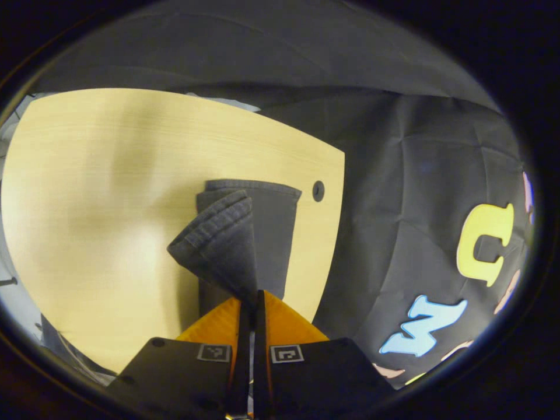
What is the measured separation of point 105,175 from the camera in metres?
0.168

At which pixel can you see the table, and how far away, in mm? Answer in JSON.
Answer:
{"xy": [114, 175], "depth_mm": 179}

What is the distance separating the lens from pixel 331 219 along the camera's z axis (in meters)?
0.633

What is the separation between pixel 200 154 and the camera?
0.913 ft

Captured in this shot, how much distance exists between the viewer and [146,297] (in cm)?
22.3

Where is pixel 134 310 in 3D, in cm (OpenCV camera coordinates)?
(-24.4, 20.0, 20.2)

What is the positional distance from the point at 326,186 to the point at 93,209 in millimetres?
590

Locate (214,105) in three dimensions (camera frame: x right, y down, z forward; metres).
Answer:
(-0.109, -0.215, 0.270)

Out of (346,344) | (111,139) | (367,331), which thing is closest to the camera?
(346,344)

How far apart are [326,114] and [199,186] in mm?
968

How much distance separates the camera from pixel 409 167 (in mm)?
653

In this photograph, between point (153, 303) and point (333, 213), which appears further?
point (333, 213)

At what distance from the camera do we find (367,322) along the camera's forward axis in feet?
2.126

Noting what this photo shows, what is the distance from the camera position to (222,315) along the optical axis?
9.3cm

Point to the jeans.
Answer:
(254, 233)

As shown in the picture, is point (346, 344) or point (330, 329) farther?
point (330, 329)

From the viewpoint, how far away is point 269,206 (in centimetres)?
35.6

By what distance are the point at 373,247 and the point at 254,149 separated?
0.669m

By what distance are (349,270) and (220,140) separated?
2.568 ft
